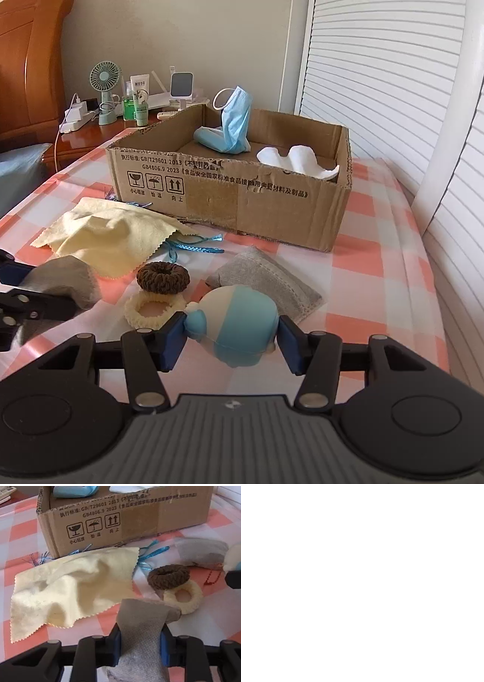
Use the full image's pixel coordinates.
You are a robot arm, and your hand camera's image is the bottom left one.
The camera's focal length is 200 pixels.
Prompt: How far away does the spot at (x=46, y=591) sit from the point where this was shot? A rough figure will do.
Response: 21 cm

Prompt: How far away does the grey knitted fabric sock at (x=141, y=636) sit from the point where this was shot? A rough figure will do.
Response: 13 cm

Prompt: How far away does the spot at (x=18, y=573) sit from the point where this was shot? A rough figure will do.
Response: 25 cm

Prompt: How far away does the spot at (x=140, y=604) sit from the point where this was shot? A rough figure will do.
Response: 15 cm

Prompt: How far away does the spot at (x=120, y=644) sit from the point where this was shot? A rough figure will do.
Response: 13 cm

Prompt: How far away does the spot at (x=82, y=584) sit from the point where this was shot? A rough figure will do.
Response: 20 cm

